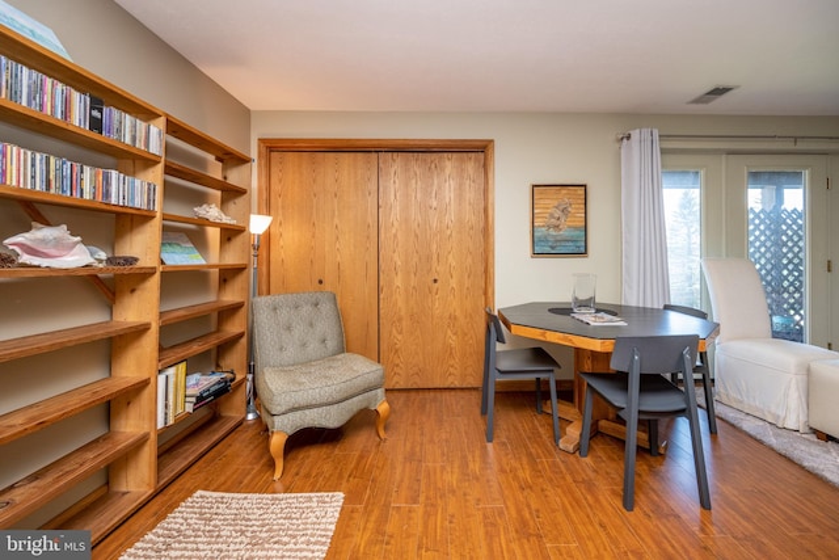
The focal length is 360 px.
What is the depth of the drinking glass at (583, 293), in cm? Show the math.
Endpoints: (584, 273), (583, 313)
Real span ~ 28.5 cm
Apparent span = sqrt((584 - 583)**2 + (313 - 273)**2) = 40 px
Distance from the camera = focal length * real span / apparent span = 360 * 28.5 / 40 = 256.5 cm
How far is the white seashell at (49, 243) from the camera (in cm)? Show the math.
Endpoints: (4, 245), (87, 247)
Real span ~ 30.2 cm
Apparent span = sqrt((87 - 4)**2 + (247 - 245)**2) = 83 px
Distance from the camera = focal length * real span / apparent span = 360 * 30.2 / 83 = 131.0 cm
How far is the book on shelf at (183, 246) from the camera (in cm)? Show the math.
Endpoints: (161, 259), (204, 259)
Real span ~ 25.5 cm
Apparent span = 204 - 161 = 43 px
Distance from the camera = focal length * real span / apparent span = 360 * 25.5 / 43 = 213.5 cm
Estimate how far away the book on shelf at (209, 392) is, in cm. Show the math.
Endpoints: (186, 379), (234, 379)
Real span ~ 28.6 cm
Apparent span = 234 - 186 = 48 px
Distance from the camera = focal length * real span / apparent span = 360 * 28.6 / 48 = 214.5 cm
